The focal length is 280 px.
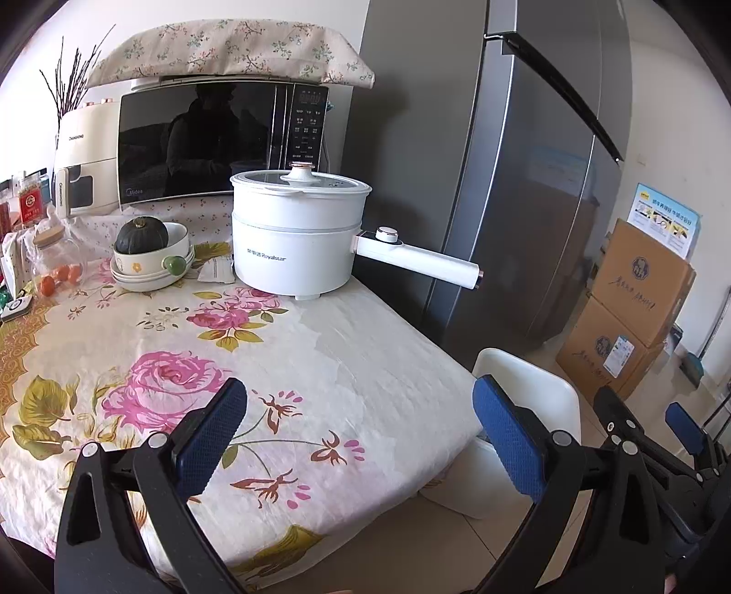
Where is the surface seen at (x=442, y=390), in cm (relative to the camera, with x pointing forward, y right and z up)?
(32.2, 10.1, -10.8)

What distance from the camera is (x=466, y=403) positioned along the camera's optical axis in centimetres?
30.8

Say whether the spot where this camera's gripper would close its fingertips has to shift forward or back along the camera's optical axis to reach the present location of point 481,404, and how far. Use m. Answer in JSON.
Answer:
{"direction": "back", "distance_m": 0.029}

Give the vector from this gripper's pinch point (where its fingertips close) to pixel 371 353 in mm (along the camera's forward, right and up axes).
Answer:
(236, 16, -32)

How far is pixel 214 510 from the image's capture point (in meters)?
0.16

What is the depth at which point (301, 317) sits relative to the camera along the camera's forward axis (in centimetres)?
41.1

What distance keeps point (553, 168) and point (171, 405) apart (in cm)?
73.4

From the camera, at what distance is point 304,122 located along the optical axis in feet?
1.62

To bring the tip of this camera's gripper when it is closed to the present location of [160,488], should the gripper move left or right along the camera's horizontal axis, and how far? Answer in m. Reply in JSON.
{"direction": "left", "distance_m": 0.048}

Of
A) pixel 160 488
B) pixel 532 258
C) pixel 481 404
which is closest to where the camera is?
pixel 160 488

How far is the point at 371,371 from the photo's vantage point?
337 millimetres

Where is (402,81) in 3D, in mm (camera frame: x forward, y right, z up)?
(517, 101, 530)

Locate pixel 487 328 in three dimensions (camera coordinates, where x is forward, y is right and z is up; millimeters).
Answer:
(616, 302, -61)

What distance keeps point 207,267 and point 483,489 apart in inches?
23.62

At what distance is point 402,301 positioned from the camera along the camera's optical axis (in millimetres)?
658

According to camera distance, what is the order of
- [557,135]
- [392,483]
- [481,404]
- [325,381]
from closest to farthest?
[481,404], [392,483], [325,381], [557,135]

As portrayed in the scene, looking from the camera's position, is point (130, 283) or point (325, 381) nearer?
point (325, 381)

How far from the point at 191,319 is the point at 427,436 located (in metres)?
0.35

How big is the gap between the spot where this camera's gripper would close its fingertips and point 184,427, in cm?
8.2

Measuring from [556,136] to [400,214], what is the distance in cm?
40.2

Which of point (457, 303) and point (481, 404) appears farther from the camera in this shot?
point (457, 303)

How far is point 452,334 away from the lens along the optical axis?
551 mm

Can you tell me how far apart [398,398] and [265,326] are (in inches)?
8.04

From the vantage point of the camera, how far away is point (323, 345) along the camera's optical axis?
36.5cm

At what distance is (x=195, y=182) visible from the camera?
478mm

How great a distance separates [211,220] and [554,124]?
0.76m
